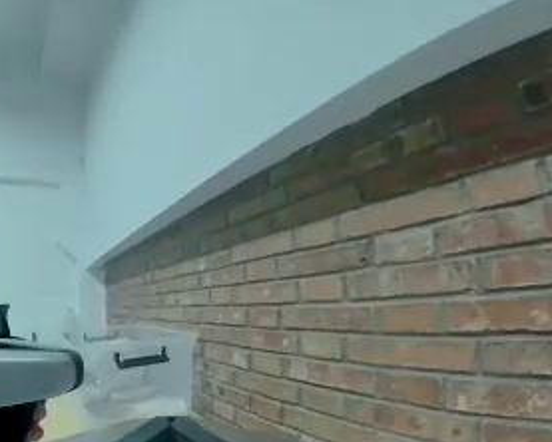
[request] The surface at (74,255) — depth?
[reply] 75.9 in.
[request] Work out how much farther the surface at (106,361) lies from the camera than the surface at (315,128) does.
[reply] 4.5 in.
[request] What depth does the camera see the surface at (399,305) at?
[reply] 20.7 in.
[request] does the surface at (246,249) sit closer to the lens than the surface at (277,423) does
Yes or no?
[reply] No.
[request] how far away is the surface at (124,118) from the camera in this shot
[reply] 52.7 in.
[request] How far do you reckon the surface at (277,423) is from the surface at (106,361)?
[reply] 20.3 in.
